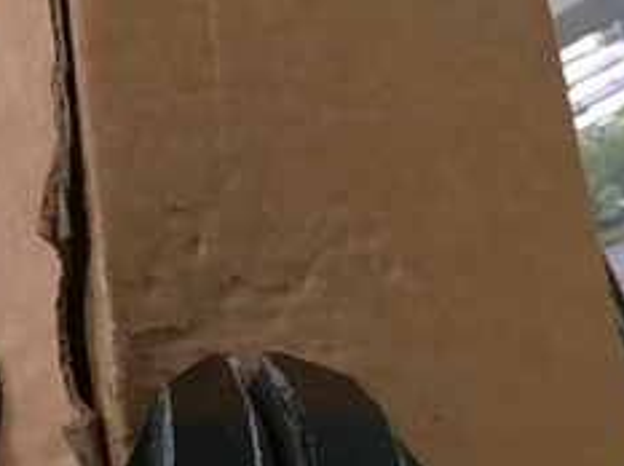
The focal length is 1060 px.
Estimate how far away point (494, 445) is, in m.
0.115
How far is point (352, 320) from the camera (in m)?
0.111
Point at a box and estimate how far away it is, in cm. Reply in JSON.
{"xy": [215, 119], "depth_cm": 10.9}
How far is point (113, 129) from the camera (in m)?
0.104
